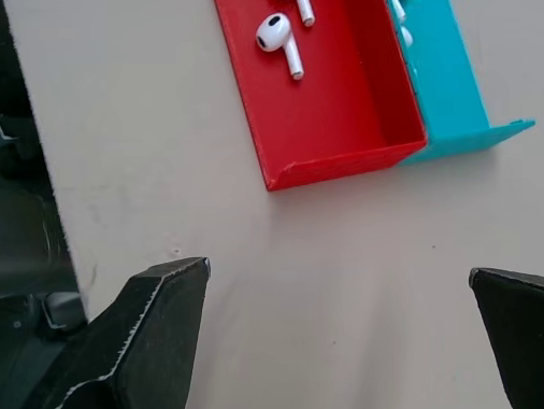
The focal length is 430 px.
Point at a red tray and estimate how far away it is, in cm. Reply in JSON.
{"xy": [345, 121], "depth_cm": 21.4}
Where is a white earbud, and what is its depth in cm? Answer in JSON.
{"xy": [273, 34], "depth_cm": 19.7}
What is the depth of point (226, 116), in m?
0.196
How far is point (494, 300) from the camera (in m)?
0.093
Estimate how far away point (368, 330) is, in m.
0.197
